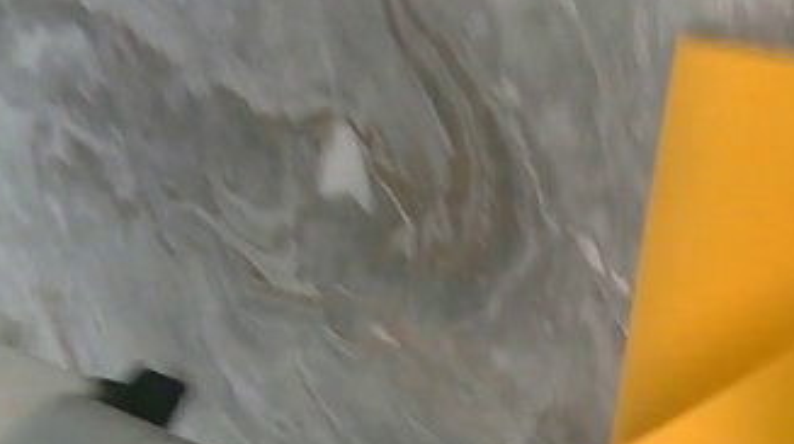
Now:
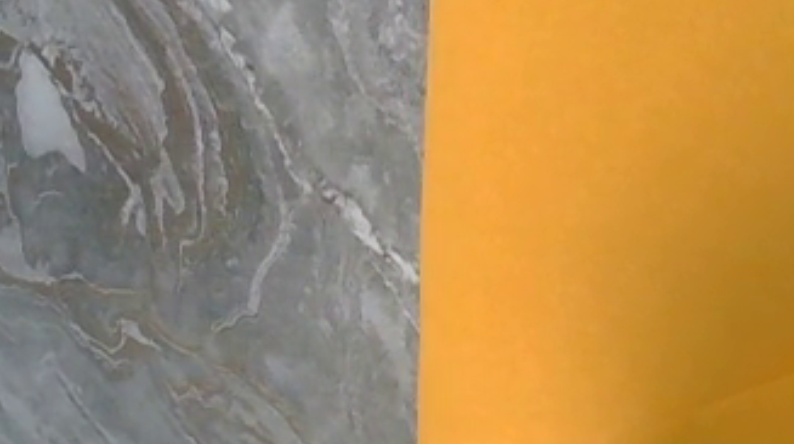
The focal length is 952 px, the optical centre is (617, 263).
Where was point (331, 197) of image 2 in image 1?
[572, 234]
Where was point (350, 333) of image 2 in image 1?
[568, 331]
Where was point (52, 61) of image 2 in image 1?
[362, 130]
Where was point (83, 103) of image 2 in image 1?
[381, 161]
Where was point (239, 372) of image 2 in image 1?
[467, 362]
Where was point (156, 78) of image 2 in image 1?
[449, 147]
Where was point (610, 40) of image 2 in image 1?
[790, 139]
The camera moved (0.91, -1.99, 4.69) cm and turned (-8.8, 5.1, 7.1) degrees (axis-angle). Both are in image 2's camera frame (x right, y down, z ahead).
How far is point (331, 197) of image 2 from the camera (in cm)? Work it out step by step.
Match in image 1: (572, 234)
Lens distortion: small
With the camera's turn undone = (572, 234) rotated by (8.8, -5.1, -7.1) degrees = (473, 97)
Parallax in x = 473 - 331 = 142 px
Pixels from centre = 473 - 617 = -144 px
Depth = (focal length · move right - pixels from centre · move ahead) / parallax = (952 · 0.91 - (-144) · 4.69) / 142 = (866.32 - (-675.36)) / 142 = 1541.68 / 142 = 10.9 cm
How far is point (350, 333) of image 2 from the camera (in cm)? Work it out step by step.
Match in image 1: (568, 331)
Lens distortion: small
With the camera's turn undone = (568, 331) rotated by (8.8, -5.1, -7.1) degrees = (482, 196)
Parallax in y = 196 - 333 = -137 px
Pixels from centre = 196 - 263 = -67 px
Depth = (focal length · move down - pixels from centre · move ahead) / parallax = (952 · (-1.99) - (-67) · 4.69) / (-137) = (-1894.48 - (-314.23)) / (-137) = -1580.25 / (-137) = 11.5 cm
